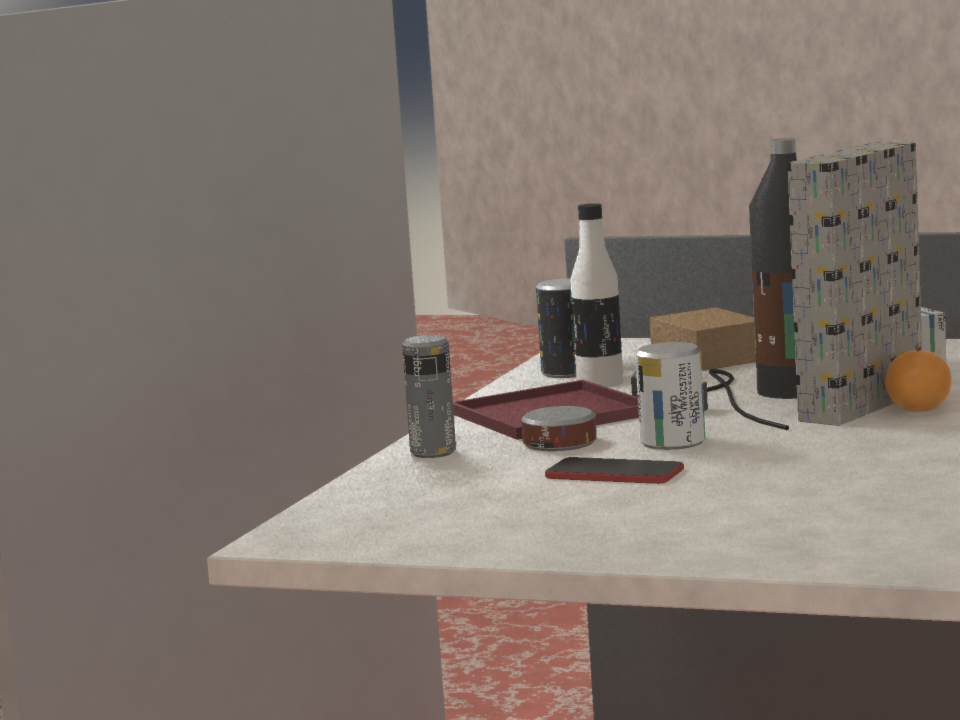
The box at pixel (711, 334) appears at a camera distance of 2.95 meters.
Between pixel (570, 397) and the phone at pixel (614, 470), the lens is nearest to the phone at pixel (614, 470).
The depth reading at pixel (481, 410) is 2.79 meters.
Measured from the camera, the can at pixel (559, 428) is 2.56 meters away.
